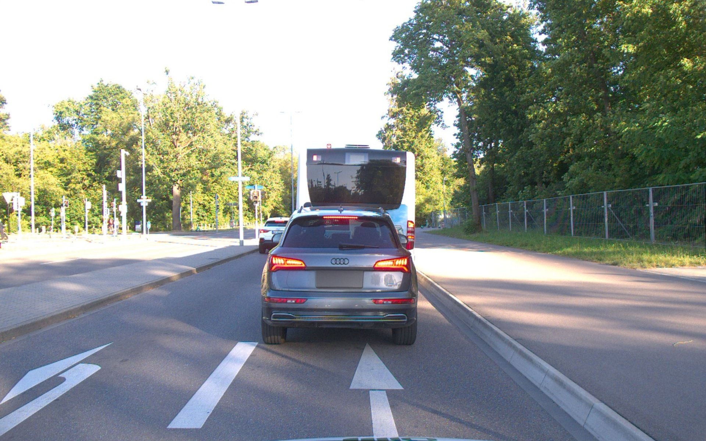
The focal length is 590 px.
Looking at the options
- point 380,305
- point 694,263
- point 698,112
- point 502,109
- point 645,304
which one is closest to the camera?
point 380,305

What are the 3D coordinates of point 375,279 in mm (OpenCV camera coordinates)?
(193, 661, 6607)

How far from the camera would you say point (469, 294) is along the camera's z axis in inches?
410

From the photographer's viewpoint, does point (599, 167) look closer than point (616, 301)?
No

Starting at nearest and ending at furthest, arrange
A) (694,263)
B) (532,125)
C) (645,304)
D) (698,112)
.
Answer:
(645,304), (694,263), (698,112), (532,125)

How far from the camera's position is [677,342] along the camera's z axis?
6.29 metres

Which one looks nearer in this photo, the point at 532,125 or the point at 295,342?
the point at 295,342

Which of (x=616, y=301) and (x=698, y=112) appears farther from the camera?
(x=698, y=112)

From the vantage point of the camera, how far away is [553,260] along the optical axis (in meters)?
17.0

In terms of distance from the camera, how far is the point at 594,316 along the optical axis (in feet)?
26.1

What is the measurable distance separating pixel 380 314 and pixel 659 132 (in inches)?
620

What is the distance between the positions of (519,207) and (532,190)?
3601 mm

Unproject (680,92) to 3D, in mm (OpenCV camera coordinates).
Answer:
(10975, -4058, 20280)

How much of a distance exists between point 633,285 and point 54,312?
9.76 m

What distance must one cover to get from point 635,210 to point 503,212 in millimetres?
17845

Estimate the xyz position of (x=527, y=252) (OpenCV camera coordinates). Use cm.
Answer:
(584, 118, 2054)

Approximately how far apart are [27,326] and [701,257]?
582 inches

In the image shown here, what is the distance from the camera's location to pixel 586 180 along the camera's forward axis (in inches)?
1119

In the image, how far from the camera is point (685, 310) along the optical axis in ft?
26.7

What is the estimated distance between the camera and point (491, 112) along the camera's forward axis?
4375 cm

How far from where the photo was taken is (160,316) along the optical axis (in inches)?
363

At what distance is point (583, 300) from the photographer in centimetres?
940

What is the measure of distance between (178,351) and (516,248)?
18.1 m
